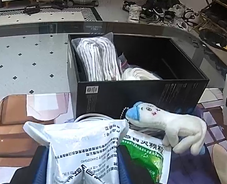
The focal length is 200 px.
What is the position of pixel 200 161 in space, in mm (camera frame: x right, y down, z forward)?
(118, 89, 235)

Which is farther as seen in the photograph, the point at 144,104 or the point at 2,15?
the point at 2,15

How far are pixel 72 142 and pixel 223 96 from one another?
145 mm

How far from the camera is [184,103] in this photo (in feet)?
0.859

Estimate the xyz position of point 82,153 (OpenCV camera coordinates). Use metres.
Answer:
(-0.019, 0.038, 0.118)

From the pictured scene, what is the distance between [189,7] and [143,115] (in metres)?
2.444

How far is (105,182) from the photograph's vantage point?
105mm

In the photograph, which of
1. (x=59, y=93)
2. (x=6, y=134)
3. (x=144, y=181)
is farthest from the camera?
(x=59, y=93)

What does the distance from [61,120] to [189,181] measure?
179mm

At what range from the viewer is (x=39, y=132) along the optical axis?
121mm

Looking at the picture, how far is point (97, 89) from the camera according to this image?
0.676 feet

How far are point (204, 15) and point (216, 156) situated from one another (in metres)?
1.846

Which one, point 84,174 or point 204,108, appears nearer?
point 84,174

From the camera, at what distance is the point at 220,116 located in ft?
1.011

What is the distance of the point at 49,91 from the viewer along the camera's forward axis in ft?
0.993

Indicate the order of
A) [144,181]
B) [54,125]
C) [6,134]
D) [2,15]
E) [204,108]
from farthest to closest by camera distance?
[2,15], [204,108], [6,134], [54,125], [144,181]

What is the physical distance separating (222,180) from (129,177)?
0.662 ft

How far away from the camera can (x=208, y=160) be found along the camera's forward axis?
23.8 cm

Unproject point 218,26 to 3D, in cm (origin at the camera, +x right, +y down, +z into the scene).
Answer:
(96.5, -58.2, 154.6)

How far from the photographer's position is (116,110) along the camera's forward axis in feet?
0.762

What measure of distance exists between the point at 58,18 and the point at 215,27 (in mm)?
1422

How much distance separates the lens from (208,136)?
26.9 centimetres

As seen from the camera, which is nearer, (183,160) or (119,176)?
(119,176)
